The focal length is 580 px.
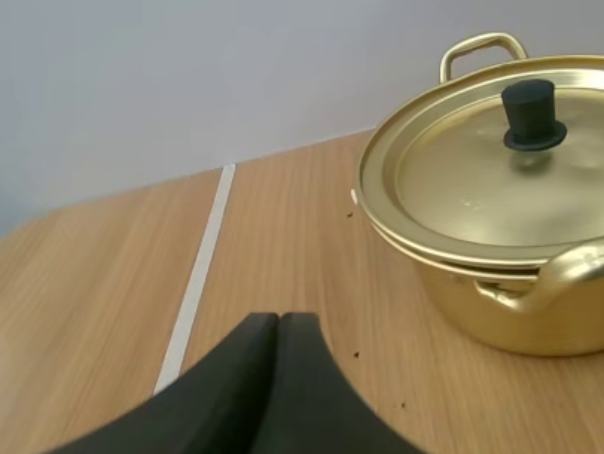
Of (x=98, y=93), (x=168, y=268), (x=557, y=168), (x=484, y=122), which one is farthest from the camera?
(x=98, y=93)

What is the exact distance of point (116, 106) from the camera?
48.3 centimetres

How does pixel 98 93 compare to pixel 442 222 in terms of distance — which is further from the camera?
pixel 98 93

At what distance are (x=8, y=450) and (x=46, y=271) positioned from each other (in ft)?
0.555

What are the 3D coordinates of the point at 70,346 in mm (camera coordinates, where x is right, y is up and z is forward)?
(-143, -73, 374)

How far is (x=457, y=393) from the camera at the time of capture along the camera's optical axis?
0.839ft

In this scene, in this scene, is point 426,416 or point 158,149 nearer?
point 426,416

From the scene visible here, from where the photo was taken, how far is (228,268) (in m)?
0.388

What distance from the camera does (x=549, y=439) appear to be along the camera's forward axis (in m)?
0.225

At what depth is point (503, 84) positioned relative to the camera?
31.4cm

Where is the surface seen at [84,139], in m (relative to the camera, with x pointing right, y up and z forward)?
(-0.185, 0.076, 0.504)

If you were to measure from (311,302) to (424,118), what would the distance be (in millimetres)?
122

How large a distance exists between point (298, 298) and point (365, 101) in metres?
0.198

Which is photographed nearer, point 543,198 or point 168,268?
point 543,198

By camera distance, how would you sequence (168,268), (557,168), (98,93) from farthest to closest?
(98,93)
(168,268)
(557,168)

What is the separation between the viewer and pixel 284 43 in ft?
1.443

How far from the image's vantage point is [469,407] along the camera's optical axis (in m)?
0.248

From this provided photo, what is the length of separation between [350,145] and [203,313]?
0.192 metres

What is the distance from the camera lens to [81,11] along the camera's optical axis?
1.420 ft

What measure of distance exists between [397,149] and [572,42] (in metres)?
0.228

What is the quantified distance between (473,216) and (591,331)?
0.066 m

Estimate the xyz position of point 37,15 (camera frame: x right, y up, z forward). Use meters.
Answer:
(-0.197, 0.159, 0.437)

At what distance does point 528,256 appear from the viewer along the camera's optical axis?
0.664ft
